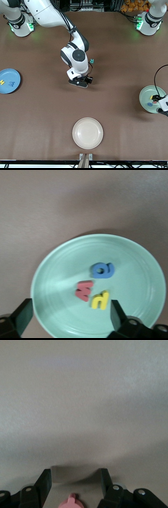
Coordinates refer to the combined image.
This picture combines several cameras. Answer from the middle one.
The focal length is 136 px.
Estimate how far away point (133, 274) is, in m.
0.213
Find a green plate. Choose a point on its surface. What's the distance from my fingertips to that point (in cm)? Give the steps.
Where the fingertips would meet: pixel (72, 306), depth ~ 16.4 cm
Green plate: pixel (54, 274), depth ~ 21.1 cm
Forward = object depth - fingertip depth = 21.1 - 16.4 = 4.7 cm
Right of the fingertips ~ -3.0 cm
Down from the fingertips ~ -3.2 cm
Straight-line distance = sqrt(forward**2 + right**2 + down**2) = sqrt(4.7**2 + (-3.0)**2 + (-3.2)**2) = 6.4 cm
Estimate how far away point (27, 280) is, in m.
0.224
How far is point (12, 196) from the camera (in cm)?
18.9
